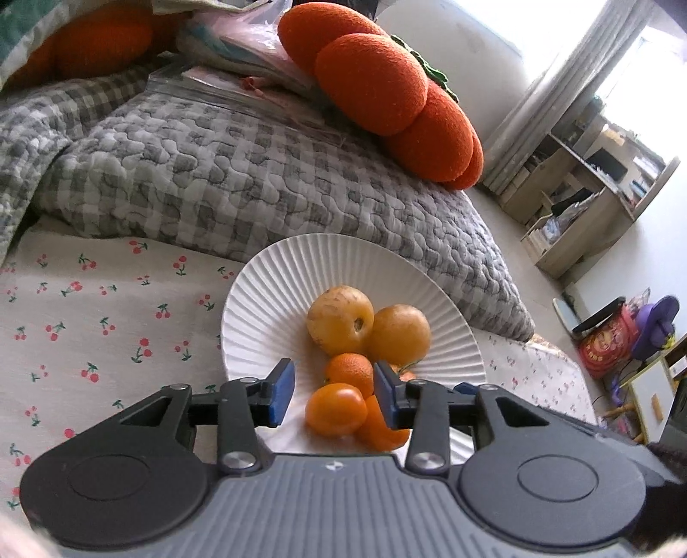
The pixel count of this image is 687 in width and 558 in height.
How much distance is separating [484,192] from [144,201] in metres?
2.374

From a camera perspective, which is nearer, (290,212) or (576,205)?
(290,212)

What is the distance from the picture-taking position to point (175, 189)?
0.712 feet

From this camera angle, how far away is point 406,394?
0.351 ft

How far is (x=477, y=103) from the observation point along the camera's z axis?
1.781m

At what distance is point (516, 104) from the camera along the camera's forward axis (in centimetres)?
171.4

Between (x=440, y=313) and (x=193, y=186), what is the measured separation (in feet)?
0.774

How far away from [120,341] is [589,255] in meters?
2.292

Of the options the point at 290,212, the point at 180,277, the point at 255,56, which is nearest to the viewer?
the point at 180,277

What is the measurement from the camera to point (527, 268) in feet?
5.246

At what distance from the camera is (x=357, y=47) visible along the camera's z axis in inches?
10.01

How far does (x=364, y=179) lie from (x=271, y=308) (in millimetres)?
173

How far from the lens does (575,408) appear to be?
36.6 cm

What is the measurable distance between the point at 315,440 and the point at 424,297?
166mm

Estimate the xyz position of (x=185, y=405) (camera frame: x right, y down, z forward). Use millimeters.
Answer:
(-43, 32, 81)

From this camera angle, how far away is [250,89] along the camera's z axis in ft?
1.085

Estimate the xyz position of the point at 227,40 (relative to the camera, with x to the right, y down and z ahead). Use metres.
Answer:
(-0.145, -0.346, 0.319)

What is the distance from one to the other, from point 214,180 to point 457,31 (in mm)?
2210

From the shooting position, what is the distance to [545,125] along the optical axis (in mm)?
1608

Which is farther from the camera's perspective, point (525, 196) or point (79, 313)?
point (525, 196)

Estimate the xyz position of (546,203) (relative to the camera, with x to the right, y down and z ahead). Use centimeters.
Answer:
(152.9, -64.7, 185.8)

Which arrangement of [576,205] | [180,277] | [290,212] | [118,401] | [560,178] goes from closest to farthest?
[118,401], [180,277], [290,212], [576,205], [560,178]
